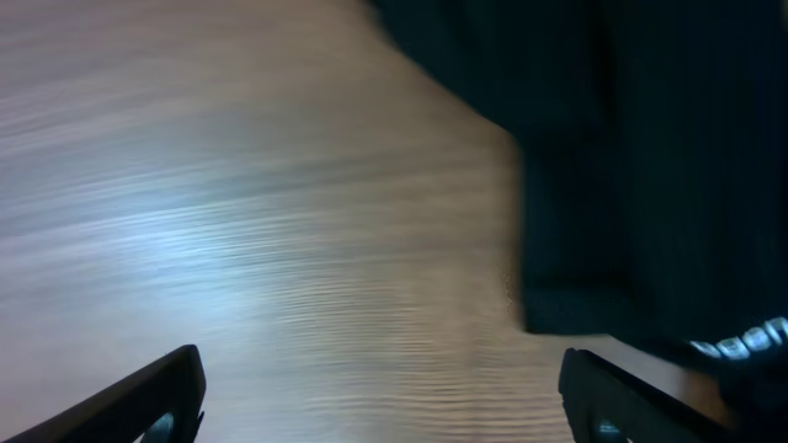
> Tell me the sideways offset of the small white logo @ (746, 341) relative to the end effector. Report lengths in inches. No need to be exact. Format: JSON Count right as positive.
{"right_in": 5}
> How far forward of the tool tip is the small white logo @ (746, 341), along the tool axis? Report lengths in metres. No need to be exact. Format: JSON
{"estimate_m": 0.03}
